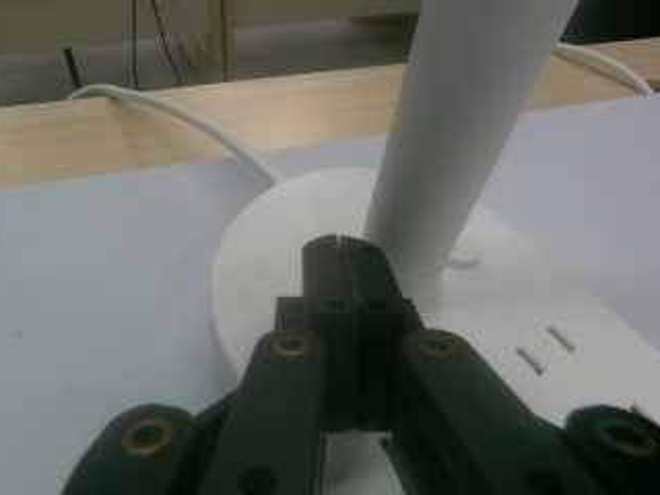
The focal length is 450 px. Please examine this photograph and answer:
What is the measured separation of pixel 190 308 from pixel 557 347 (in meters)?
0.109

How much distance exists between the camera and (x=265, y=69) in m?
1.500

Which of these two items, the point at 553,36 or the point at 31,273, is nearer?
the point at 553,36

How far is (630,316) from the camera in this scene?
0.169 meters

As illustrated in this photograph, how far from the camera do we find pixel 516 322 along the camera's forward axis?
0.123 meters

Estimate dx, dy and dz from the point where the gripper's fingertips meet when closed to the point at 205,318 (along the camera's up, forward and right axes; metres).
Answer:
(-0.016, 0.031, -0.042)

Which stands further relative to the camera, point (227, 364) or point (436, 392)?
point (227, 364)

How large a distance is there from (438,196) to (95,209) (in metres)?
0.138

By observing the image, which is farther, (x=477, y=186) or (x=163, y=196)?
(x=163, y=196)

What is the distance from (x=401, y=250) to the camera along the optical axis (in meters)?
0.090

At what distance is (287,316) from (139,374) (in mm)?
69

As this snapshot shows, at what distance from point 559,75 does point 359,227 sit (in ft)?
0.929

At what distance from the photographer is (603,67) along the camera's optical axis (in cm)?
34.9

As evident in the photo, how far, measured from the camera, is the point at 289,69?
5.005 feet

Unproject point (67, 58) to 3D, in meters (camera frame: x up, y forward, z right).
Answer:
(0.687, 1.548, -0.956)

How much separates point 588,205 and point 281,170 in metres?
0.139

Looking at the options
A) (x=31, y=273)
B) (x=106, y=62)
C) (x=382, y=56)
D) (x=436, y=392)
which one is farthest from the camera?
(x=382, y=56)

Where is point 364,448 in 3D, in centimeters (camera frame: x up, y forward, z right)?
(-3.7, 8.2, 0.6)

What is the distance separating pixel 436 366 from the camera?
6.7 cm

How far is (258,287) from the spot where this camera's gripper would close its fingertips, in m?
0.021

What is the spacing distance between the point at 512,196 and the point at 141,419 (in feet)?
0.617

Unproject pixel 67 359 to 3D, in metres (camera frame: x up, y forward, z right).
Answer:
(-0.034, 0.129, -0.080)

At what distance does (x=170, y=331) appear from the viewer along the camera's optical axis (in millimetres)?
141

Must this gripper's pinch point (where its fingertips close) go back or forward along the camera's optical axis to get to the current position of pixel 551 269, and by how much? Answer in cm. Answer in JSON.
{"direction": "forward", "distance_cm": 2.4}

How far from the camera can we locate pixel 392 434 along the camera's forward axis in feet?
0.260

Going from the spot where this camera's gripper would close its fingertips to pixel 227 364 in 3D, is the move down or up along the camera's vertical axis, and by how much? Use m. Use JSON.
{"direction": "down", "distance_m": 0.020}

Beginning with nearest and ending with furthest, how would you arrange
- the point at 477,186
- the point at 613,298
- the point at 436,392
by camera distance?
1. the point at 436,392
2. the point at 477,186
3. the point at 613,298
